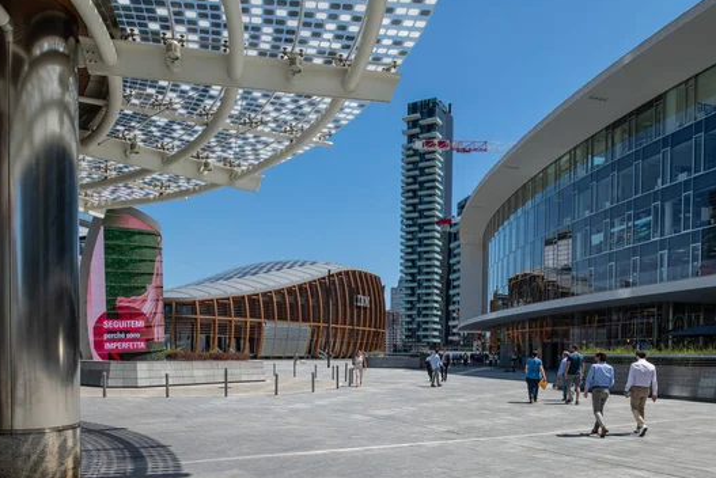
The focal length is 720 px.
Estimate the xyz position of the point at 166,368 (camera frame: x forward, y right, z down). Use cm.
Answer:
(2547, -686, 465)

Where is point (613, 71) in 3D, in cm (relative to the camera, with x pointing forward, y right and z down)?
(3164, 1119, -736)

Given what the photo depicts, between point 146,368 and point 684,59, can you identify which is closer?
point 146,368

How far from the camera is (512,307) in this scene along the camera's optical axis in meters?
50.8

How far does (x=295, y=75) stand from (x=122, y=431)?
7123mm

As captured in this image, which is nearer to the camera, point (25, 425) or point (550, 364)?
point (25, 425)

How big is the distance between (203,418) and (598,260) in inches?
1060

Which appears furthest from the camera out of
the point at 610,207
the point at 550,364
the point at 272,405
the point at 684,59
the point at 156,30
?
the point at 550,364

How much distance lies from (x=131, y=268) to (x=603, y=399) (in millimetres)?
19963

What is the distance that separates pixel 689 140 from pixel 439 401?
17.1 m

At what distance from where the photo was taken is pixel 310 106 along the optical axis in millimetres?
13379

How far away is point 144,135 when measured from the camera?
15.4 metres

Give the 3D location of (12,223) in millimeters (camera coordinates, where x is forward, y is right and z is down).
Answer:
(7631, -3719, -169)

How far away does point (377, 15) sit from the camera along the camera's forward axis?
875 centimetres

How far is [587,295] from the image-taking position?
121 feet

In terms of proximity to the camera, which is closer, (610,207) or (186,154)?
(186,154)

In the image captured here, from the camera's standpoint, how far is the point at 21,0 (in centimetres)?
790

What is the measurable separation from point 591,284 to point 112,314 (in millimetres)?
23823

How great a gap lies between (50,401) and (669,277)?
2820 centimetres

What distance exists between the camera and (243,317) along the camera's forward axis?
3099 inches

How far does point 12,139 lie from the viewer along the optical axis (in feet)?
25.2

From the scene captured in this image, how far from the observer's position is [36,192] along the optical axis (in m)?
7.78

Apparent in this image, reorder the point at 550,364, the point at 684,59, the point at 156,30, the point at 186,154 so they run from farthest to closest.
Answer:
the point at 550,364
the point at 684,59
the point at 186,154
the point at 156,30
